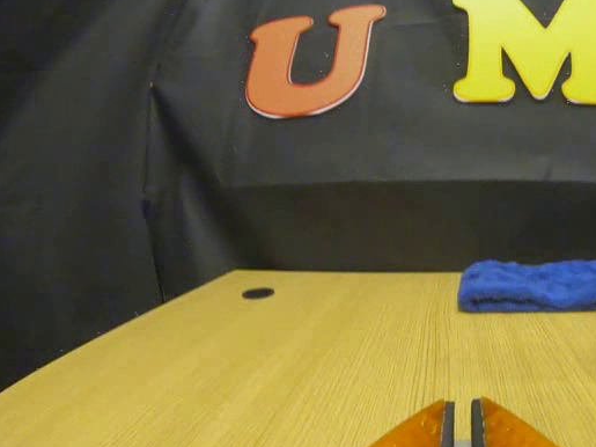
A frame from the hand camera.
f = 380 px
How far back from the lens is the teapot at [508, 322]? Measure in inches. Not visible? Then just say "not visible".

not visible

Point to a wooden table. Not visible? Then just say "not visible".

[241, 386]

